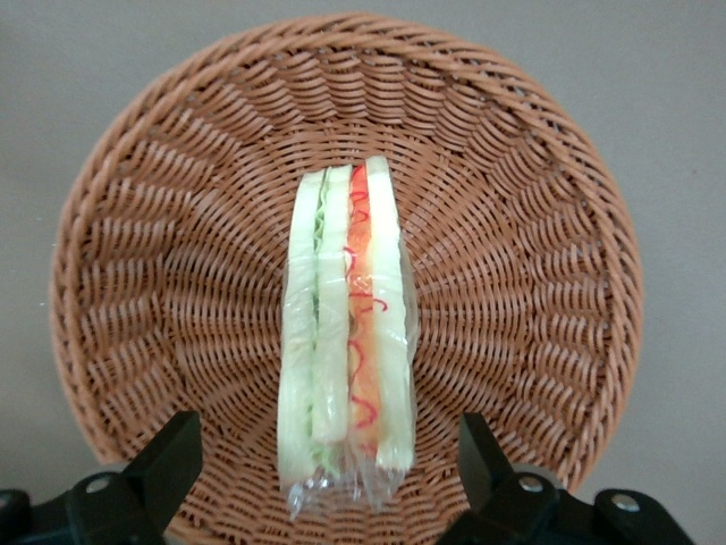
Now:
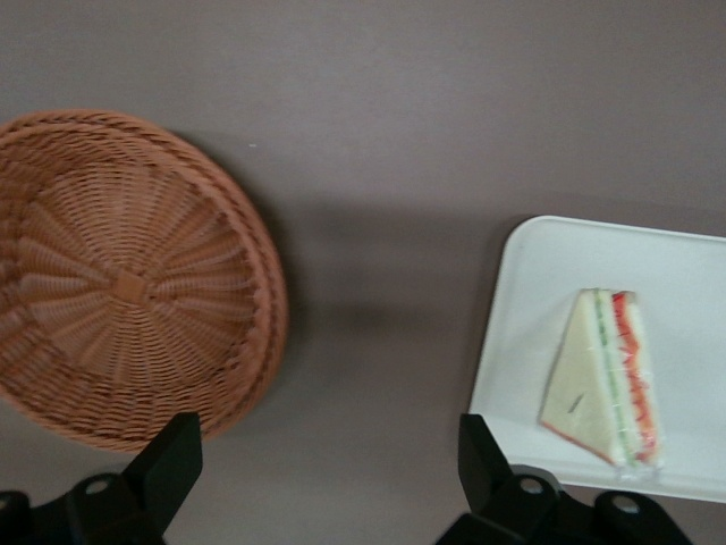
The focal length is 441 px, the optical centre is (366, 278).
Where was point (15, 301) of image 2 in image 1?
[153, 282]
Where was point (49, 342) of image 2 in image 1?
[172, 357]
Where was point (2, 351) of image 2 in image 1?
[113, 356]
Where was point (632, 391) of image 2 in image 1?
out of view
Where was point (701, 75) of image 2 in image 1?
out of view
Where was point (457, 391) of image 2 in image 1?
out of view
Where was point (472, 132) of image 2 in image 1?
out of view
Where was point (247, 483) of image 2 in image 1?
out of view
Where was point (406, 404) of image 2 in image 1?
out of view
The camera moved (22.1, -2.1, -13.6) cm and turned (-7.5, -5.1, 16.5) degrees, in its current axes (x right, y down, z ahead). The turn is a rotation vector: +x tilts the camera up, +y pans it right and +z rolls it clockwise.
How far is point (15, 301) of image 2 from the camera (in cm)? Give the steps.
Match in image 1: (153, 282)
Lens distortion: small
Without the rotation = (153, 282) rotated by (7.5, 5.1, -16.5) degrees = (201, 278)
Parallax in x = 201 - 15 = 186 px
Pixels from centre = 201 - 366 = -165 px
Depth = (focal length * move right - pixels from centre * move ahead) / parallax = (441 * 22.1 - (-165) * (-13.6)) / 186 = (9746.1 - 2244) / 186 = 7502.1 / 186 = 40.3 cm
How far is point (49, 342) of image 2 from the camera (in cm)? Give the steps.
Match in image 1: (172, 357)
Lens distortion: small
Without the rotation = (172, 357) rotated by (7.5, 5.1, -16.5) degrees = (241, 341)
Parallax in x = 241 - 49 = 192 px
Pixels from centre = 241 - 366 = -125 px
Depth = (focal length * move right - pixels from centre * move ahead) / parallax = (441 * 22.1 - (-125) * (-13.6)) / 192 = (9746.1 - 1700) / 192 = 8046.1 / 192 = 41.9 cm
